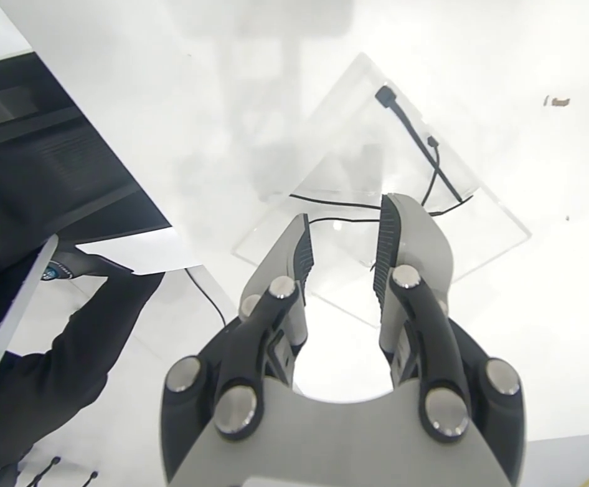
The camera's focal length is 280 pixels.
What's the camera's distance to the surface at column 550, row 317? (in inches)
approximately 7.9 inches
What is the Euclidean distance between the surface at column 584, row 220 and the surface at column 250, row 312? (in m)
approximately 0.198 meters
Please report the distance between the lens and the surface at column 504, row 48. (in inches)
approximately 3.6 inches
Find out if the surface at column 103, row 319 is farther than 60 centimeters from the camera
yes
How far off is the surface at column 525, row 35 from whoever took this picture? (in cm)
approximately 8.8 centimeters
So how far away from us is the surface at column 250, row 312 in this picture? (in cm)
approximately 8.7 centimeters
